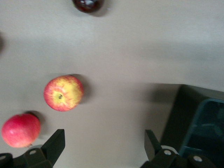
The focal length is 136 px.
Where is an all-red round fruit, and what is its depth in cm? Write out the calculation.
Pixel: (21, 130)
Edge pixels: (18, 114), (23, 147)
Size in pixels = √((23 - 18)² + (147 - 114)²) = 33 px
Real size ≈ 7.6 cm
Distance = focal length · real size / size in pixels = 136 · 7.6 / 33 = 31.3 cm
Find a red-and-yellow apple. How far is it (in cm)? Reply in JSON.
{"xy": [64, 92], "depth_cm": 25.7}
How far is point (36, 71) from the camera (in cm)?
31.6
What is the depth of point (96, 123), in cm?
34.7
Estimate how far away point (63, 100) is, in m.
0.262
